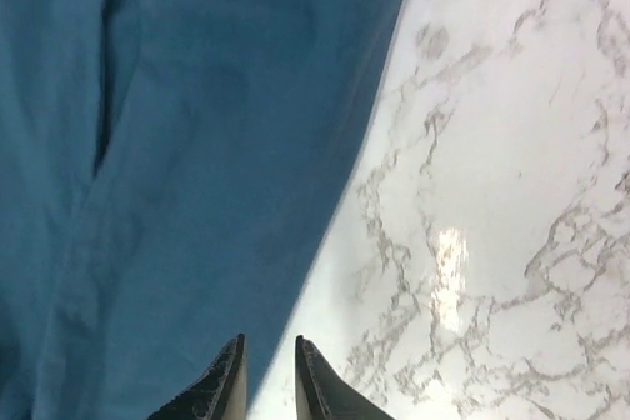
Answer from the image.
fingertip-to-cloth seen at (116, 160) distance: 123 mm
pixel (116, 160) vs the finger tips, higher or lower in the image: higher
